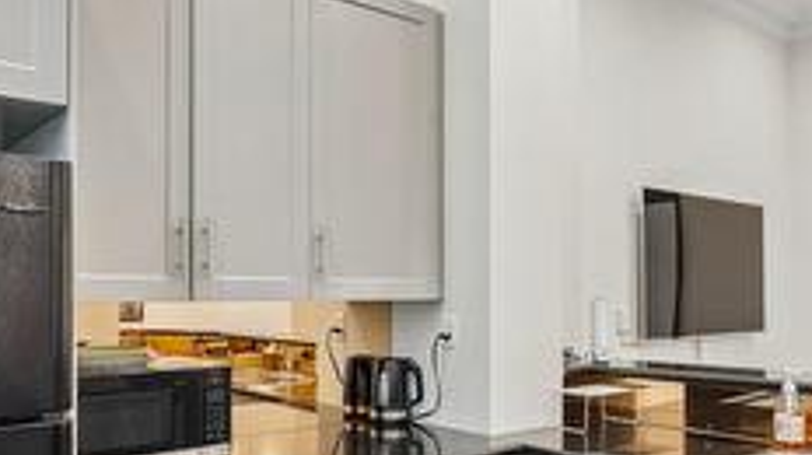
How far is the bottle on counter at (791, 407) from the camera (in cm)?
227.7
